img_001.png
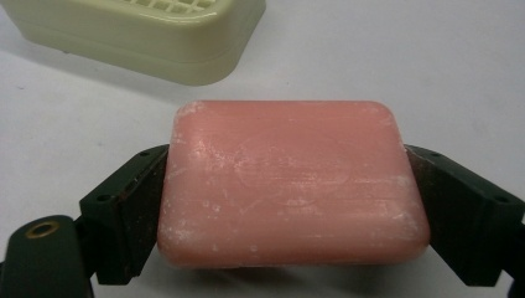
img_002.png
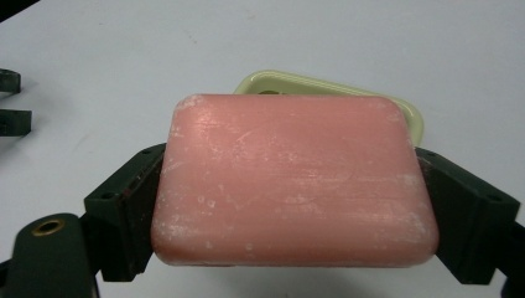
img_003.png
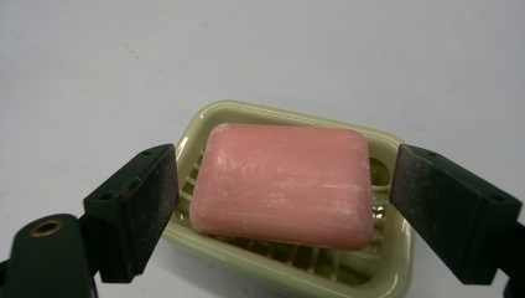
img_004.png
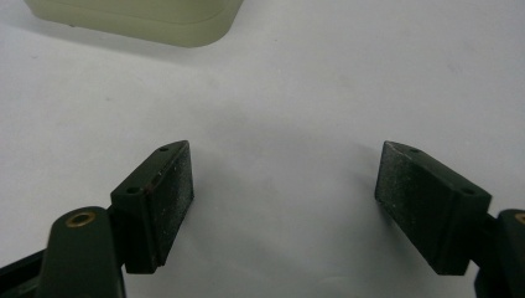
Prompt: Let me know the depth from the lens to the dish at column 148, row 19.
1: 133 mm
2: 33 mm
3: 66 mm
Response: 1: 133 mm

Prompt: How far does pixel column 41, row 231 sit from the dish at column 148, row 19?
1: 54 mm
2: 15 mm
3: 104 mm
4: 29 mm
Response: 3: 104 mm

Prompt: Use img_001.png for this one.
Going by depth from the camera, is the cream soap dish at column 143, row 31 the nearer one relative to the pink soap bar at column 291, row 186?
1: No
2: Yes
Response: 1: No

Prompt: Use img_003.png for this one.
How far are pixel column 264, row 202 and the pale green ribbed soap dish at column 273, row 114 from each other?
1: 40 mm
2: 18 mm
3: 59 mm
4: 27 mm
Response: 3: 59 mm

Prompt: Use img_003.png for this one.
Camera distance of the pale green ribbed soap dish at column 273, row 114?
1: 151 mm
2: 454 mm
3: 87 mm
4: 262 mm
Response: 1: 151 mm

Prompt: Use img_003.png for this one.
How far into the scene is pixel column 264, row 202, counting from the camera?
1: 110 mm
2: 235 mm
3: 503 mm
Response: 1: 110 mm

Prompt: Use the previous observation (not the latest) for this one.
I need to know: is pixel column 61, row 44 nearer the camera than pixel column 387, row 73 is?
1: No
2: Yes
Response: 1: No

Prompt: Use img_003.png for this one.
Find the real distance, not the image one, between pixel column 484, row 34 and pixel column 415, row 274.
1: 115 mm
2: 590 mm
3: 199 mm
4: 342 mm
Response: 3: 199 mm

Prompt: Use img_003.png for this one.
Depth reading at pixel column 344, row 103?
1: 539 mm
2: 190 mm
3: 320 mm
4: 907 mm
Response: 2: 190 mm

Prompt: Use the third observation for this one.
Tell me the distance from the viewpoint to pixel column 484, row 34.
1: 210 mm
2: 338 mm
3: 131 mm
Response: 1: 210 mm

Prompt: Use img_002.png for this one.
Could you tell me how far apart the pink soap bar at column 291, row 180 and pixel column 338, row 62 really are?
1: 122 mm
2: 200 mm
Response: 2: 200 mm

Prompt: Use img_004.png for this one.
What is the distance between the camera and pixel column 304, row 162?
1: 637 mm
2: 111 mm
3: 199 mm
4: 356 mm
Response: 2: 111 mm

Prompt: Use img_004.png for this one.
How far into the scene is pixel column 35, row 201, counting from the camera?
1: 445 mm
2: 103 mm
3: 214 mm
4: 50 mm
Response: 2: 103 mm

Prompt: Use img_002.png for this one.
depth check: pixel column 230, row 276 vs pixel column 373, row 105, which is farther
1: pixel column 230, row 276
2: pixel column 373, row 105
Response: 1: pixel column 230, row 276

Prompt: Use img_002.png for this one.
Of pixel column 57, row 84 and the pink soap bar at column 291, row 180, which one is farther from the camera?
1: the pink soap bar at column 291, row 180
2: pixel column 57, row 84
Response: 2: pixel column 57, row 84

